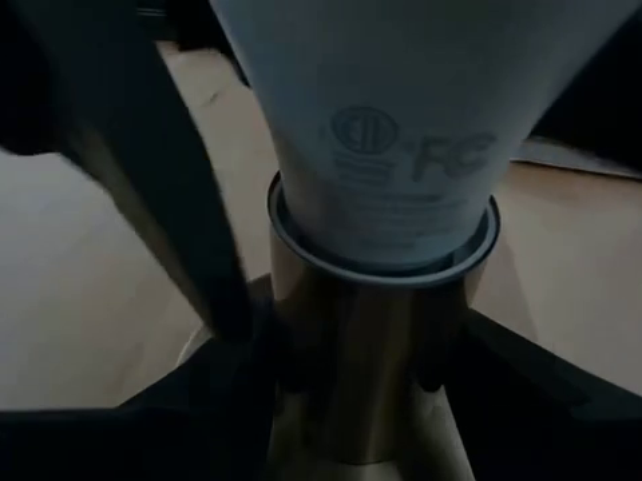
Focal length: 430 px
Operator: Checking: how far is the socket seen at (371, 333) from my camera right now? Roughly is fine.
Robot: 0.07 m
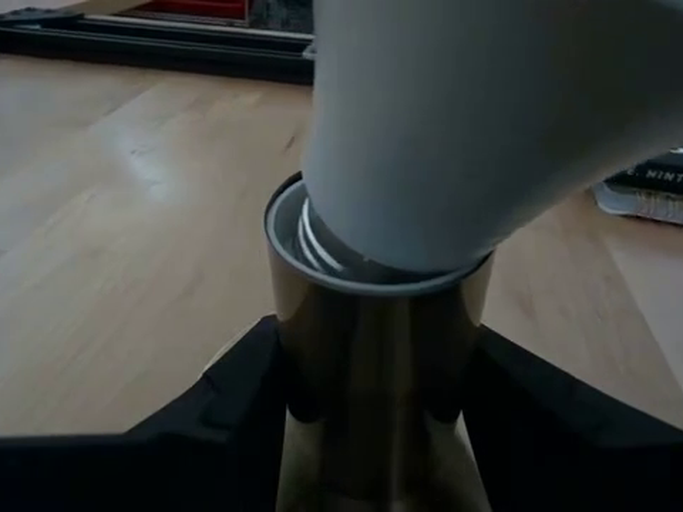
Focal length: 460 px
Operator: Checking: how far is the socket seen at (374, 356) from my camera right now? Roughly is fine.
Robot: 0.07 m
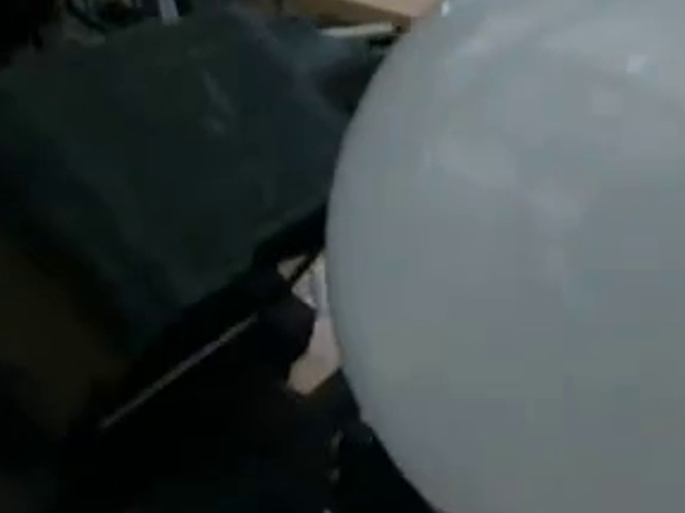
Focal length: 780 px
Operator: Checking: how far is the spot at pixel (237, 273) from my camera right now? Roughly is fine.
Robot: 0.08 m
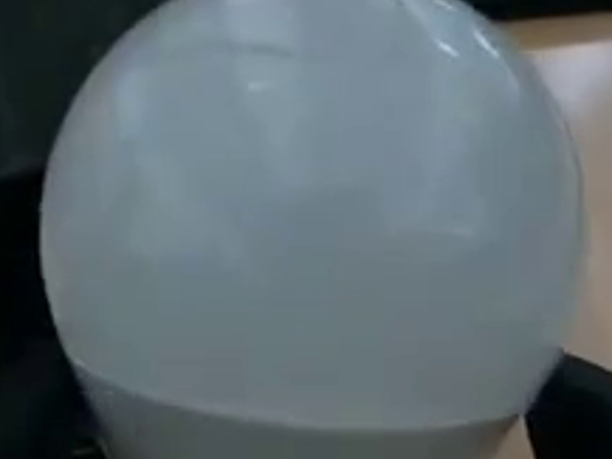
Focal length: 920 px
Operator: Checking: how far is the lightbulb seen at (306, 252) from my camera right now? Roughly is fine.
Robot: 0.08 m
